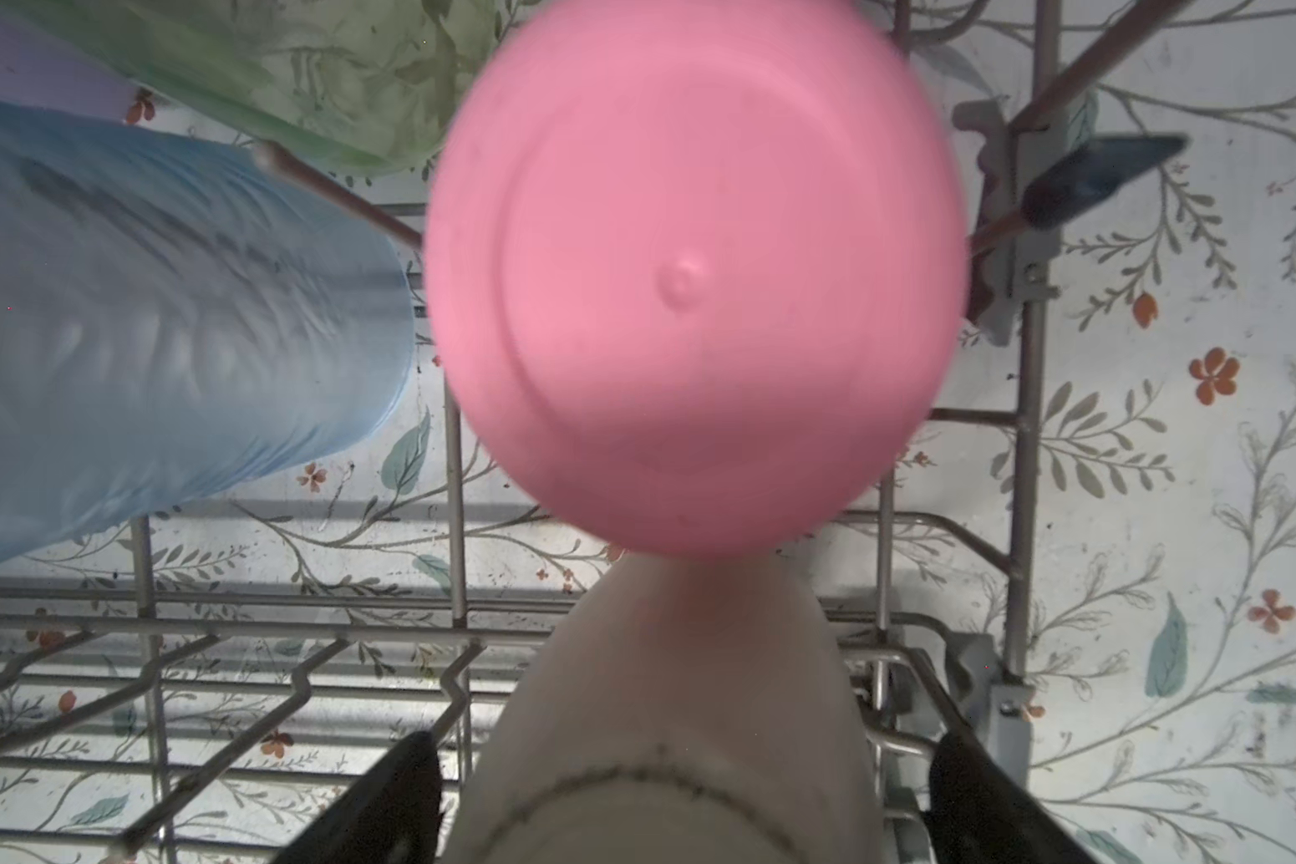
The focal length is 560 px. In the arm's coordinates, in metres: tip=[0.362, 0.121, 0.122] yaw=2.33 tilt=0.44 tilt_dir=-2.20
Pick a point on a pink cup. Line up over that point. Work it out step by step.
Pink cup: pixel (695, 219)
Where the gripper would land: (706, 575)
Offset right in the image ≈ 0.004 m
Offset up in the image ≈ 0.073 m
Image right, in the arm's axes = (cos(yaw), sin(yaw)) = (cos(2.33), sin(2.33)) = (-0.688, 0.725)
Image up, in the arm's axes = (-sin(yaw), cos(yaw)) = (-0.725, -0.688)
Move = offset right × image right + offset up × image up = 0.004 × (-0.688, 0.725) + 0.073 × (-0.725, -0.688) = (-0.056, -0.047) m
Goal = tip + move = (0.362, 0.121) + (-0.056, -0.047) = (0.306, 0.074) m
Length of the move = √((-0.056)² + (-0.047)²) = 0.073 m
Lined up to begin with (within 0.02 m)? 0.073 ≥ 0.02, so no
